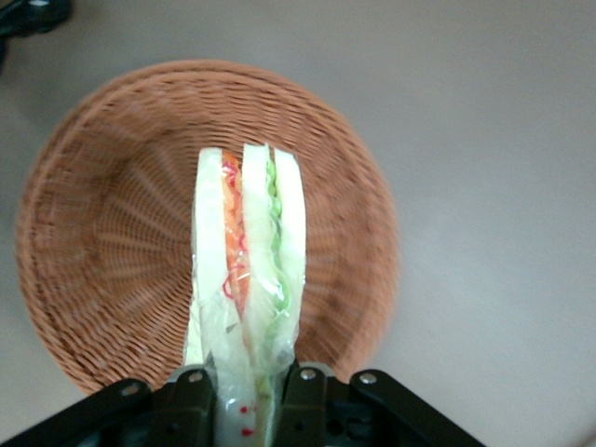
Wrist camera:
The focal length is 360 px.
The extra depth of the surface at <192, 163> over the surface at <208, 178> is 16.0 cm.
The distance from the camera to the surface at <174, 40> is 30.9 cm.
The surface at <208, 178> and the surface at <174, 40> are 23.1 cm apart.
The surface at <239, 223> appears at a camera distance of 13.5 cm.
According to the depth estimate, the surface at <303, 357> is 30.2 cm from the camera.
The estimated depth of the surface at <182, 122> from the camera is 29.8 cm.
